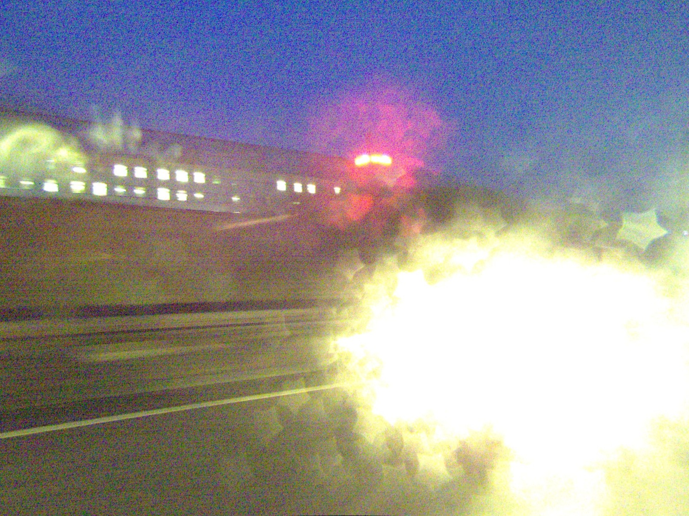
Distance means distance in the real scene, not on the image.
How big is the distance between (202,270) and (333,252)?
7.57ft

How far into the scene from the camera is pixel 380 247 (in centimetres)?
819

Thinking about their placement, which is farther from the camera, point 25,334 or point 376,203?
point 376,203

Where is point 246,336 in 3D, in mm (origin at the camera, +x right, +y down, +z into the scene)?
(-1594, 1231, 6910)

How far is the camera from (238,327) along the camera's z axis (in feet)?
19.1

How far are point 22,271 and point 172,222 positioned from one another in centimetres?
191

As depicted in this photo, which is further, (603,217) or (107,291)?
(603,217)

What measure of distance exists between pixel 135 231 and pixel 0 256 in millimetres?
1555

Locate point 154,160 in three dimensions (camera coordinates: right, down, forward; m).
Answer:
(-34.24, -16.87, 76.53)

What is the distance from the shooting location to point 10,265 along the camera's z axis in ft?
17.6

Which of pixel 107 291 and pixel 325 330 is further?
pixel 325 330

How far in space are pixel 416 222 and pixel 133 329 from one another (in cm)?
559

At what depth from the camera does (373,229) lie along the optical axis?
8025 millimetres

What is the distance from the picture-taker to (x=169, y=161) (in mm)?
77735

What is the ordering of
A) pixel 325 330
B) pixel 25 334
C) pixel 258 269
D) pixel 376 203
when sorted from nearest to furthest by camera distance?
1. pixel 25 334
2. pixel 258 269
3. pixel 325 330
4. pixel 376 203

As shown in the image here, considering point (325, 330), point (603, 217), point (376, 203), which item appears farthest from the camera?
point (603, 217)

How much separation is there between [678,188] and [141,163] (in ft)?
252

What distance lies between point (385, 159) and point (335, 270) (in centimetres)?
229

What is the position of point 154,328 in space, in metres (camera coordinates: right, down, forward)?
(-2.56, 0.92, 5.71)

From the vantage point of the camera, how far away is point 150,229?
20.2 ft

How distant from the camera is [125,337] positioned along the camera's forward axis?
18.9ft

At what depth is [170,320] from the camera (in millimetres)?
5294

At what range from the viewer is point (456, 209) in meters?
9.34
